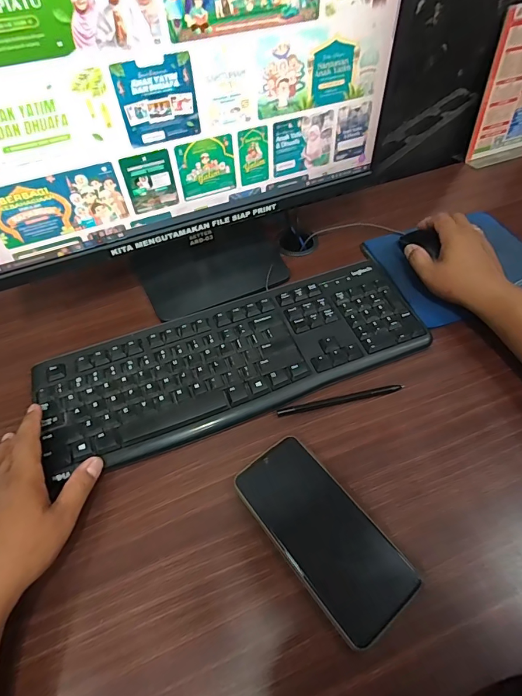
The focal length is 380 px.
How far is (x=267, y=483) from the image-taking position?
13.89 inches

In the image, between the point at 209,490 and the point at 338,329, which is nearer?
the point at 209,490

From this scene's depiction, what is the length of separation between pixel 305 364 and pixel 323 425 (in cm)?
7.0

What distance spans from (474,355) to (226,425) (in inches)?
11.67

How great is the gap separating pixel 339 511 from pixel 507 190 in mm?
667

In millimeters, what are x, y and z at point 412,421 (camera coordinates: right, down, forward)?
(157, 77, 398)

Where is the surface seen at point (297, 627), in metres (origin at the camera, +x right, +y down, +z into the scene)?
(0.029, 0.218, 0.300)

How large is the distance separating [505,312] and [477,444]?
14.5 cm

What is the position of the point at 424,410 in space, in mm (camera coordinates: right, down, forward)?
(174, 66, 408)

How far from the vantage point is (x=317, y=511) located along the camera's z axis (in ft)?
1.106

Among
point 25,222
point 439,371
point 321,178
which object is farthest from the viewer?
point 321,178

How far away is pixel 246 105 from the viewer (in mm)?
399

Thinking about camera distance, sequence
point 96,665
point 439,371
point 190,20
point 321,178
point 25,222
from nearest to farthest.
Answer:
point 96,665
point 190,20
point 25,222
point 439,371
point 321,178

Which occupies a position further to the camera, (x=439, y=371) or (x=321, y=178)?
(x=321, y=178)

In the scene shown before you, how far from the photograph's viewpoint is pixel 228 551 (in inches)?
13.12

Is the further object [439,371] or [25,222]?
[439,371]

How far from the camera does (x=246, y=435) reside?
1.282 feet

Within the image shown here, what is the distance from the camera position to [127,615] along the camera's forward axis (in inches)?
12.26

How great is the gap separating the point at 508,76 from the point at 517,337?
474 millimetres

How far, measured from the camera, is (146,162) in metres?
0.398

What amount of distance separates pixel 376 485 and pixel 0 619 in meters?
0.308

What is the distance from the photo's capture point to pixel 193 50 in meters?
0.346

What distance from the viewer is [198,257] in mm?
542
